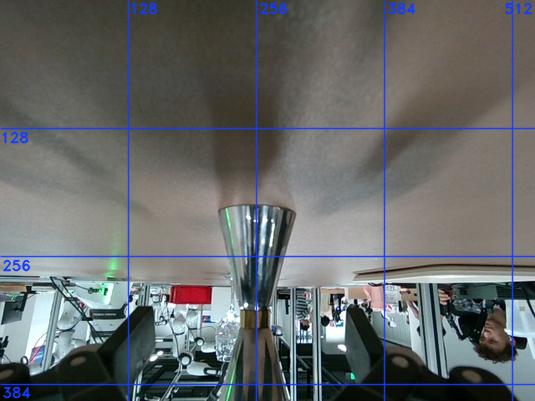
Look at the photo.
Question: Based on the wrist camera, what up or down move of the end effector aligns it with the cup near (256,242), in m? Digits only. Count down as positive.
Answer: -0.045

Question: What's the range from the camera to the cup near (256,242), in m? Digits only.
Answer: 0.155

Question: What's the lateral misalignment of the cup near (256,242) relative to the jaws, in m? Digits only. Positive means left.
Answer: -0.004

